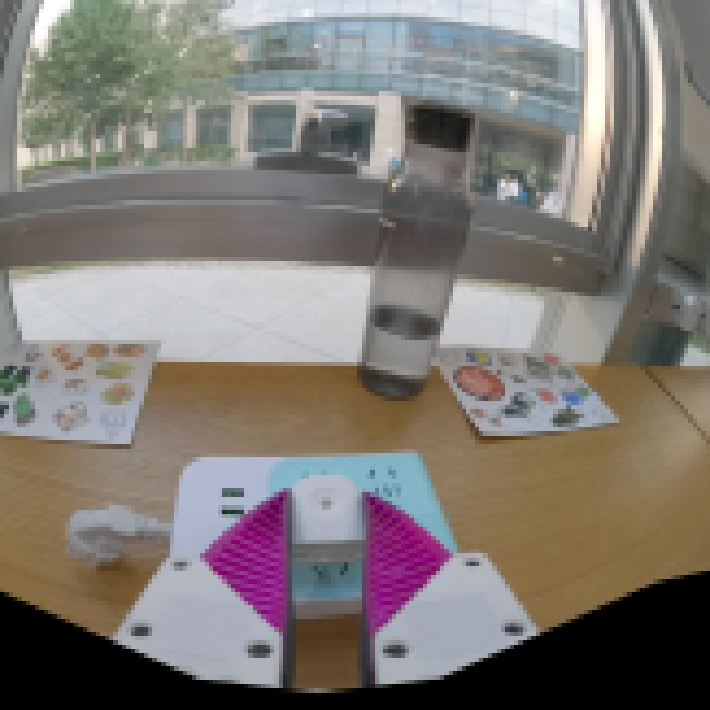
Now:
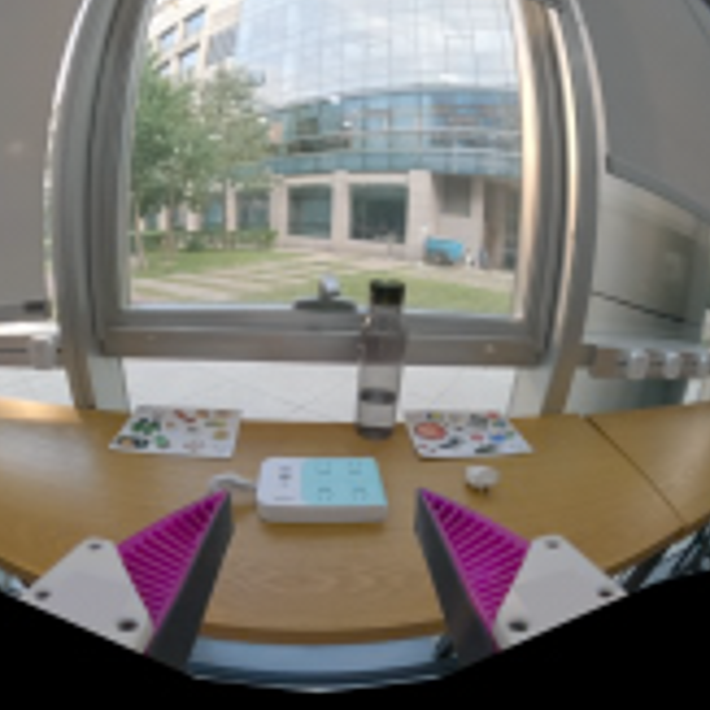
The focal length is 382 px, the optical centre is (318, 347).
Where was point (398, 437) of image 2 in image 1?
[434, 395]
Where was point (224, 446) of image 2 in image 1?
[119, 417]
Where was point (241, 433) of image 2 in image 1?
[152, 387]
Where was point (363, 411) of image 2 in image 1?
[376, 346]
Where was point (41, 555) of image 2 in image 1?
out of view
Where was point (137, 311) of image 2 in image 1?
[13, 194]
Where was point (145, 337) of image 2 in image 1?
[18, 232]
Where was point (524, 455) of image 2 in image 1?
[612, 426]
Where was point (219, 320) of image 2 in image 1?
[127, 191]
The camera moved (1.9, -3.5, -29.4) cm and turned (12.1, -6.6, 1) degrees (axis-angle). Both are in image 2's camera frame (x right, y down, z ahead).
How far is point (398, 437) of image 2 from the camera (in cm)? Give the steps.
Same point in image 1: (434, 395)
Lens distortion: small
With the camera's turn undone = (434, 395) rotated by (-12.1, 6.6, -1) degrees = (493, 482)
Parallax in x = 493 - 398 = 95 px
Pixels from centre = 493 - 318 = 175 px
Depth = (focal length · move right - pixels from centre · move ahead) / parallax = (382 · 1.9 - 175 · (-29.4)) / 95 = (725.8 - (-5145)) / 95 = 5870.8 / 95 = 61.8 cm
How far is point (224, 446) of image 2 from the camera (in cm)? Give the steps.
Same point in image 1: (119, 417)
Lens distortion: too large to triangulate
Estimated depth ≈ 57.5 cm
